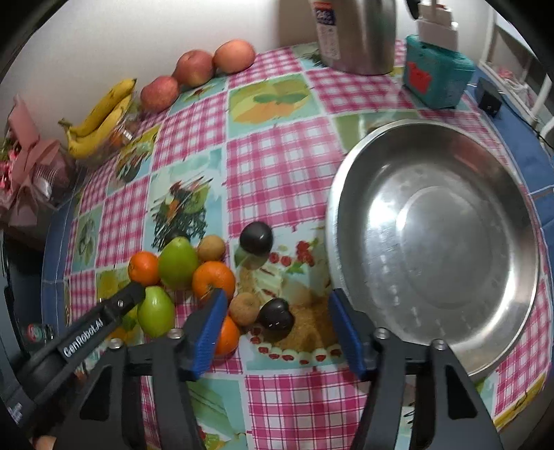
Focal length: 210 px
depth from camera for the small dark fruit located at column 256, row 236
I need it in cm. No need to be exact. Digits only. 17
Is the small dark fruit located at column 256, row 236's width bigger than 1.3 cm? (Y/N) Y
